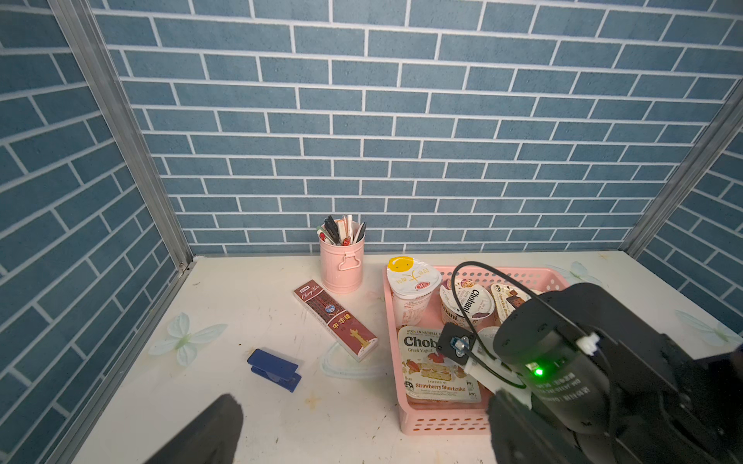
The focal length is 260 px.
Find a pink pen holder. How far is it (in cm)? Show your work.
Pixel: (341, 260)
Opposite edges: (321, 267), (362, 265)
Size in pixels = √((362 - 321)² + (267 - 265)²) = 41 px
Physical size ≈ 8.5 cm
Distance from the camera = focal length × physical size / size in pixels = 260 × 8.5 / 41 = 53.9 cm
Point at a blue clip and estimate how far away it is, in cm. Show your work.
Pixel: (272, 368)
Opposite edges: (250, 355), (299, 381)
Size in pixels = √((299 - 250)² + (381 - 355)²) = 55 px
Physical size ≈ 8.4 cm
Distance from the camera = focal length × physical size / size in pixels = 260 × 8.4 / 55 = 39.7 cm
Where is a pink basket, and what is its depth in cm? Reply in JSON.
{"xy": [424, 419], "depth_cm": 31.3}
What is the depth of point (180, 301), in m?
0.514
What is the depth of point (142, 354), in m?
0.425
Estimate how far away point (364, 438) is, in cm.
34.7
